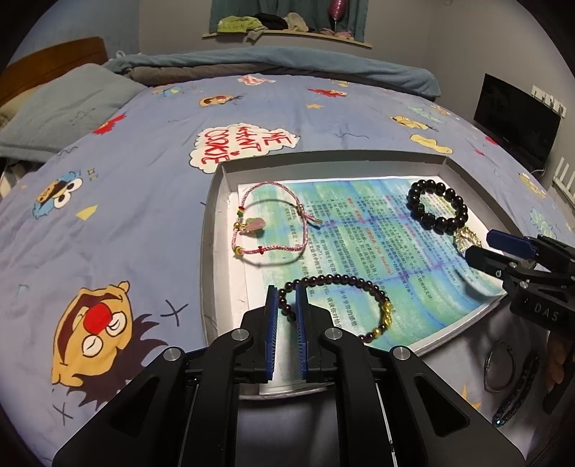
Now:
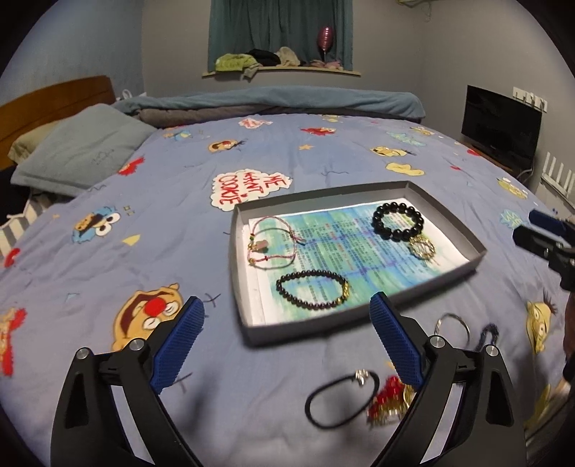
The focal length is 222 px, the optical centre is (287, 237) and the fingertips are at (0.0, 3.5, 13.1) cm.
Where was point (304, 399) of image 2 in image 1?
out of view
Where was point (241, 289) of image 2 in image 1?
[217, 300]
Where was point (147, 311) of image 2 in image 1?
[88, 325]
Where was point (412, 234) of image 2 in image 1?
[457, 225]
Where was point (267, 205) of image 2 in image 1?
[266, 166]
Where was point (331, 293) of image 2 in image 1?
[362, 315]
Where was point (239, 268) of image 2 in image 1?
[217, 262]
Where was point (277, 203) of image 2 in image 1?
[279, 163]
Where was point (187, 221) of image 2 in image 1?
[156, 185]
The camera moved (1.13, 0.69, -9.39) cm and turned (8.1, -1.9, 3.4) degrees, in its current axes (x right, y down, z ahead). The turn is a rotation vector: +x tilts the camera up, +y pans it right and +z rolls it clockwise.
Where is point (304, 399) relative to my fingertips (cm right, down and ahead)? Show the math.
Match in image 1: out of view, so can't triangulate
Depth ≈ 13.4 cm
Right of the camera ≈ 1.3 cm
Down from the camera ≈ 12.1 cm
From the fingertips = (right, down, depth) - fingertips = (1.3, 12.1, 13.4) - (0.0, 3.5, 13.1) = (1.3, 8.6, 0.3) cm
Between the fingers? no
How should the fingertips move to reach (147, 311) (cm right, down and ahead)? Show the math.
Match in image 1: (88, 325)
Lens distortion: too large to triangulate
Depth ≈ 18.8 cm
Right of the camera ≈ -14.5 cm
Down from the camera ≈ 7.7 cm
From the fingertips = (right, down, depth) - fingertips = (-14.5, 7.7, 18.8) - (0.0, 3.5, 13.1) = (-14.5, 4.2, 5.7) cm
Between the fingers? no
